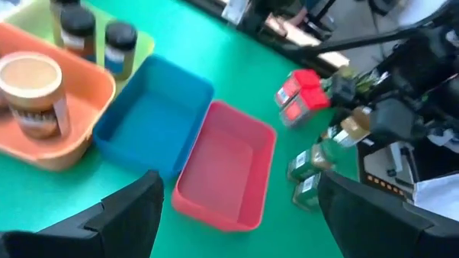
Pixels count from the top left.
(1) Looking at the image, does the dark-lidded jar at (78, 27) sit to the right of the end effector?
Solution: No.
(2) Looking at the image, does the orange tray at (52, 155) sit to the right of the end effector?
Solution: No.
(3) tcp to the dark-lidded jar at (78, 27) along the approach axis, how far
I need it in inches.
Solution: 10.6 inches.
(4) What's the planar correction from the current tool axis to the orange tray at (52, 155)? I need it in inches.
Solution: Left 7.6 inches, then down 2.1 inches.
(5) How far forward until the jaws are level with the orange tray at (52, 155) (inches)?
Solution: 6.0 inches.
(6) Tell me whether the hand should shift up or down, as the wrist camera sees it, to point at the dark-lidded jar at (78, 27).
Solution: Up.
